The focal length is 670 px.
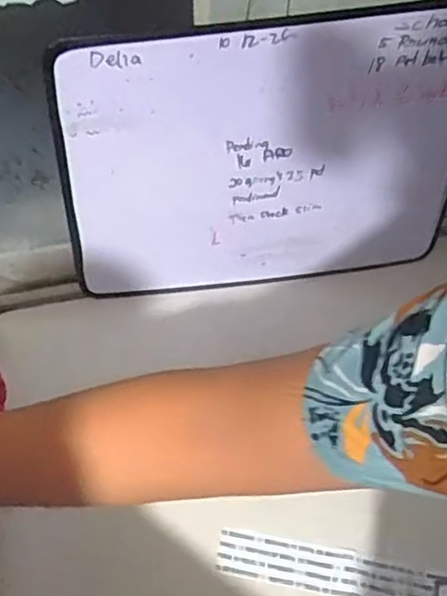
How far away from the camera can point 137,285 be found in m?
0.734

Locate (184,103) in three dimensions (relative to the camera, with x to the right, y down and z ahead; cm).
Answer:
(-3.6, -17.1, 59.2)

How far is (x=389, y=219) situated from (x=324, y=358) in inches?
16.22

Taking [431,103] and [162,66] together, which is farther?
[431,103]

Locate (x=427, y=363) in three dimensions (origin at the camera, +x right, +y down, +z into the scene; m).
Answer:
(0.088, 0.028, 0.308)

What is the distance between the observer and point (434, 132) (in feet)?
2.216

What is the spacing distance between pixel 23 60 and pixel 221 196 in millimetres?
232

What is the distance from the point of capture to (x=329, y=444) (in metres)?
0.352

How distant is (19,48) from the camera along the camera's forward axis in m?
0.525

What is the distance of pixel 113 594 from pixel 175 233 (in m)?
0.345

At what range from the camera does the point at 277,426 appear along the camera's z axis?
406 mm

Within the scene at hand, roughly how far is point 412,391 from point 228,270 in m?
0.446

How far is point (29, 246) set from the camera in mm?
688

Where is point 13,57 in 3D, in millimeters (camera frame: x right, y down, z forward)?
(-171, -196, 531)

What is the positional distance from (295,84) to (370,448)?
372mm

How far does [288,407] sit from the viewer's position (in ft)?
1.321

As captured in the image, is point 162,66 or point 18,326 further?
point 18,326

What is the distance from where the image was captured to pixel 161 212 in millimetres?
673

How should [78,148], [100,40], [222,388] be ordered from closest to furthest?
[222,388] < [100,40] < [78,148]

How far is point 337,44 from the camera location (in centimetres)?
58.5

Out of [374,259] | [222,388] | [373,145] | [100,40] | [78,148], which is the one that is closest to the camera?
[222,388]

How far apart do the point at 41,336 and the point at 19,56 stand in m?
0.310

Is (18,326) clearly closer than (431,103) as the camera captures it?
No
